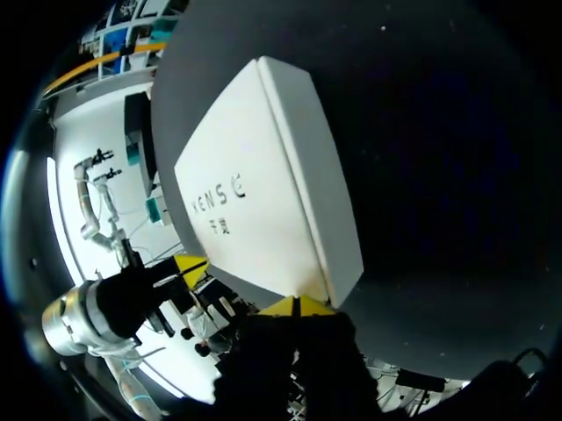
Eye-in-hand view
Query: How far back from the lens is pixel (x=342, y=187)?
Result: Close to 9.7cm.
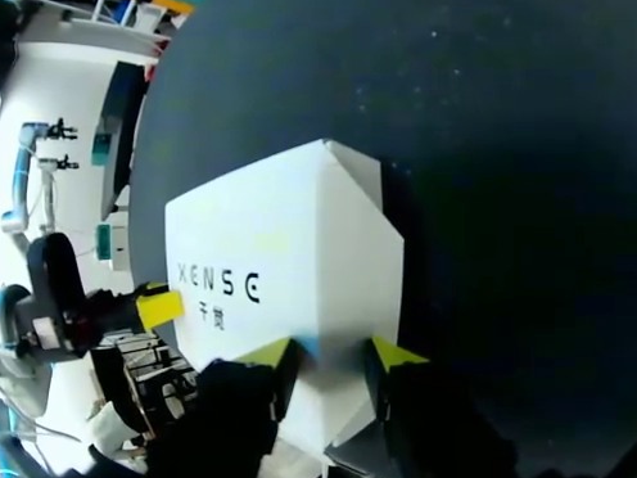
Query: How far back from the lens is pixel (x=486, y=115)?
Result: Close to 9.5cm.
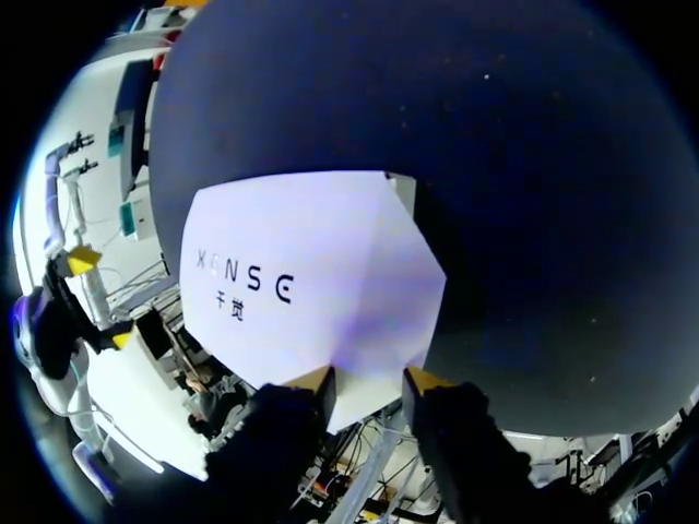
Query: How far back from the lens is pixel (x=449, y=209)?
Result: Close to 12.4cm.
